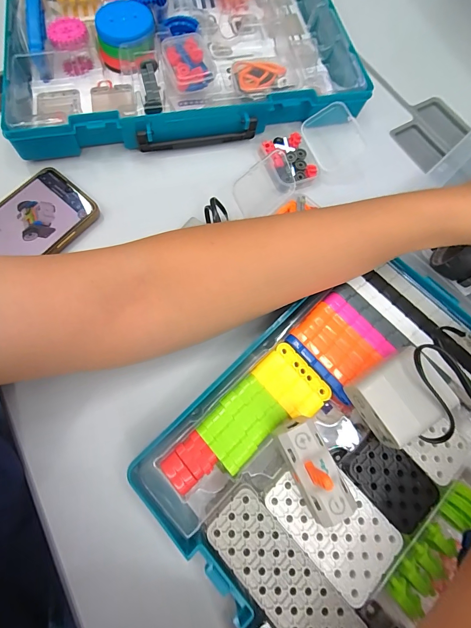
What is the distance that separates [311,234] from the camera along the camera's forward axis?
22.7 cm

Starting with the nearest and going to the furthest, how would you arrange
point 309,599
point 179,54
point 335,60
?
1. point 309,599
2. point 179,54
3. point 335,60

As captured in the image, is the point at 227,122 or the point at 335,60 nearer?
the point at 227,122

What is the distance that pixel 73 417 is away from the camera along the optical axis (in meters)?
0.258

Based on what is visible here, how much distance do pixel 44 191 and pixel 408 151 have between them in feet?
1.259

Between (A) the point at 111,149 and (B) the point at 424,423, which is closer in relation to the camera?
(B) the point at 424,423

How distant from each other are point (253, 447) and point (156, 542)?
0.331ft

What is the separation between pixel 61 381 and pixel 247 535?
0.170m

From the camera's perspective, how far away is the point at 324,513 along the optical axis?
0.214 meters

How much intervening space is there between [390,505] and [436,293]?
6.10 inches

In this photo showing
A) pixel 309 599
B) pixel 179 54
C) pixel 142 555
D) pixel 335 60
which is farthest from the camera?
pixel 335 60

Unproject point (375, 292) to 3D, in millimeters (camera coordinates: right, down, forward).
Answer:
(105, -20, 271)

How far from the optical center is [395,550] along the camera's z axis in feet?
0.769

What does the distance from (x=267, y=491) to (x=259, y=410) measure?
0.048 metres

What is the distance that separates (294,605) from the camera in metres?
0.220

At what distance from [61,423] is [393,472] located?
0.781ft

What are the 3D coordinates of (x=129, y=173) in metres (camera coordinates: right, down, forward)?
(-0.111, -0.147, 0.316)

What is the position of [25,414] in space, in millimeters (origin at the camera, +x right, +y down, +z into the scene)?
(-165, 76, 250)

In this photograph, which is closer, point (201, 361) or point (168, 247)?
point (168, 247)

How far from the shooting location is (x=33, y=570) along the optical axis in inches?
10.68

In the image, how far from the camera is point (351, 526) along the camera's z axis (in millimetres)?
234

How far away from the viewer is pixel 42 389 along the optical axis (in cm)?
25.5

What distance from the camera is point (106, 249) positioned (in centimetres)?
22.6
